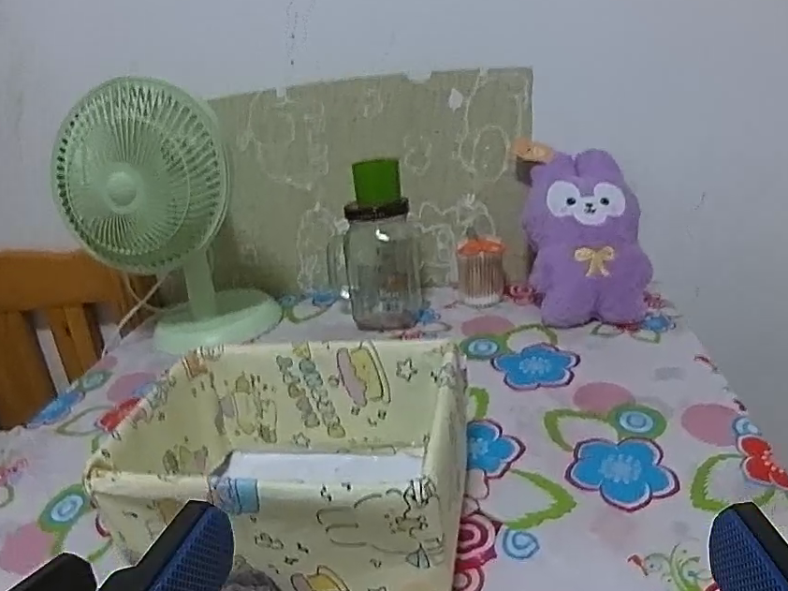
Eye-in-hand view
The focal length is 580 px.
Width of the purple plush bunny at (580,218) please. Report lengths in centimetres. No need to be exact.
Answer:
Around 12 centimetres, I'd say.
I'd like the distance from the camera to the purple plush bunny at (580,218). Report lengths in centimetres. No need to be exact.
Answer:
About 63 centimetres from the camera.
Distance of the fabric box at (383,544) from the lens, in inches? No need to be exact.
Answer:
The depth is 10 inches.
